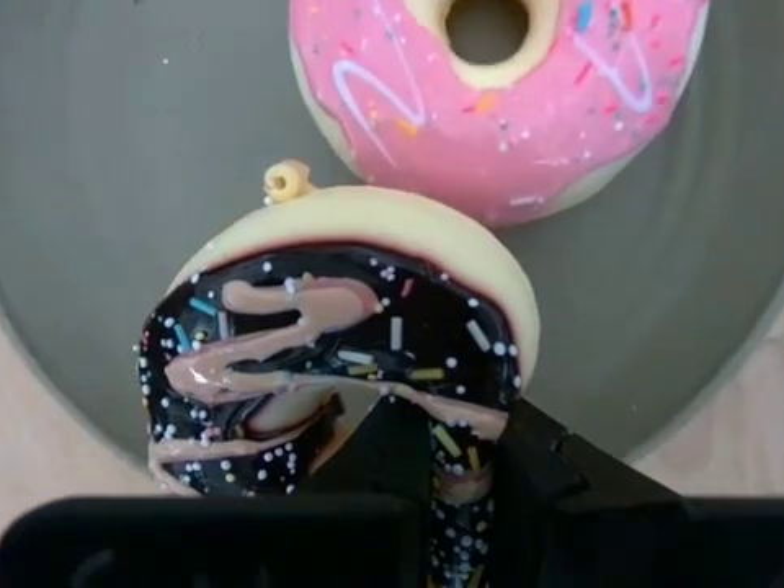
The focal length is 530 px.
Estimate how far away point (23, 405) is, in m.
0.16
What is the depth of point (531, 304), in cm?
8.9
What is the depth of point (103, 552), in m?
0.04
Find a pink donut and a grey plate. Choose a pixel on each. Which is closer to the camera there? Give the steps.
Pink donut: pixel (505, 138), depth: about 9.6 cm
Grey plate: pixel (113, 146), depth: about 14.4 cm
Comparison: 9.6 < 14.4
Closer: pink donut
